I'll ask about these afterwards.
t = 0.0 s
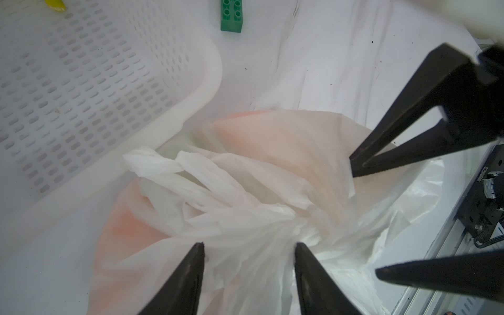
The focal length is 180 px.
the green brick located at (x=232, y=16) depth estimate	26 cm
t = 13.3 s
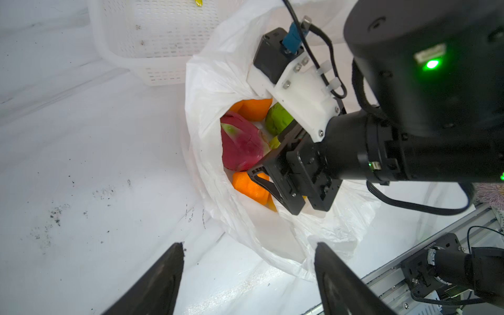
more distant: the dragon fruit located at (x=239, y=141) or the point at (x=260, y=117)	The point at (x=260, y=117)
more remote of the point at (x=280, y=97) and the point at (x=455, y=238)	The point at (x=455, y=238)
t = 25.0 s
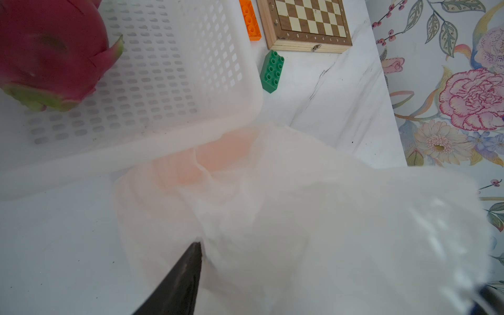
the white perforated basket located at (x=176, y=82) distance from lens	25 cm
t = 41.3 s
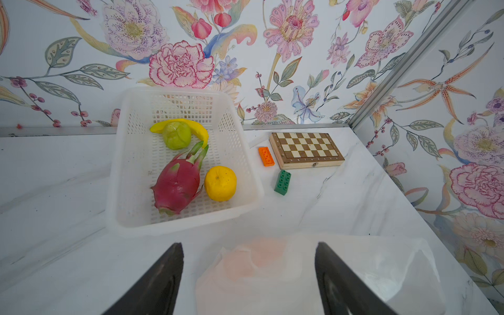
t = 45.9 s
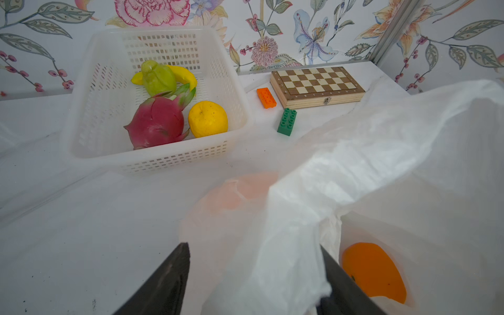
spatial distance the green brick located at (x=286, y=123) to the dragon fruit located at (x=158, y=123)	26 cm
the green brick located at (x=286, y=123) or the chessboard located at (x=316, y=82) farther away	The chessboard
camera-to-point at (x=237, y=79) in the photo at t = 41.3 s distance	52 cm
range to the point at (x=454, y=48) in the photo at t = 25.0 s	48 cm
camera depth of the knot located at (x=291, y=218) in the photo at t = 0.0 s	10 cm
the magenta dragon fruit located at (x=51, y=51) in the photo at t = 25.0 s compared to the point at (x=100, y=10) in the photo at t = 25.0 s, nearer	The magenta dragon fruit located at (x=51, y=51) in the photo at t = 25.0 s
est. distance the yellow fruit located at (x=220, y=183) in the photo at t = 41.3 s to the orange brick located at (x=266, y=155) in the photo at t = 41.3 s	21 cm
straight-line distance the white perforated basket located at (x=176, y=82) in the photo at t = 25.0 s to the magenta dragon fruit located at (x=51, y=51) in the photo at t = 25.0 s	13 cm
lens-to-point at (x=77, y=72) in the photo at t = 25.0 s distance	15 cm
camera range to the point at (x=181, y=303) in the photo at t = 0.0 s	7 cm
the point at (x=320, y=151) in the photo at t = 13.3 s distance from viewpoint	16 cm
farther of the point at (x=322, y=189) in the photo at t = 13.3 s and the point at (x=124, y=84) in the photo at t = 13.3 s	The point at (x=124, y=84) in the photo at t = 13.3 s
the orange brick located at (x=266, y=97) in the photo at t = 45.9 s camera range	47 cm
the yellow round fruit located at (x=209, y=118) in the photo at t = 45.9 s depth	32 cm
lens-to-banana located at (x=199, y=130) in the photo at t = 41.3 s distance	50 cm
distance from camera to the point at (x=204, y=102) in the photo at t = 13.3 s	17 cm
